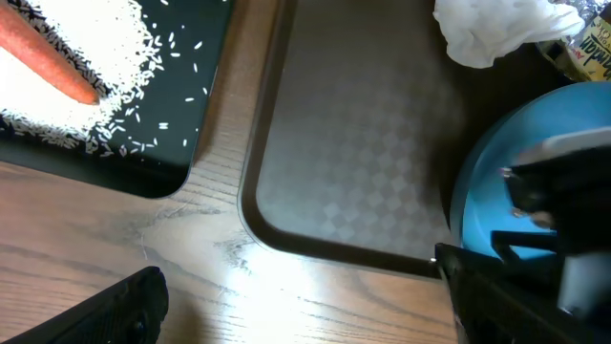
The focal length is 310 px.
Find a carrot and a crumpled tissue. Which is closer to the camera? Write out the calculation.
Carrot: pixel (43, 48), depth ≈ 21.4 cm
Crumpled tissue: pixel (496, 28), depth ≈ 24.2 cm
Compare the depths: 21.4 < 24.2
Closer to the camera: carrot
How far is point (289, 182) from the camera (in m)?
0.268
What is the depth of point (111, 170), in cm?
24.8
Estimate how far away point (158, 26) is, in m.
0.235
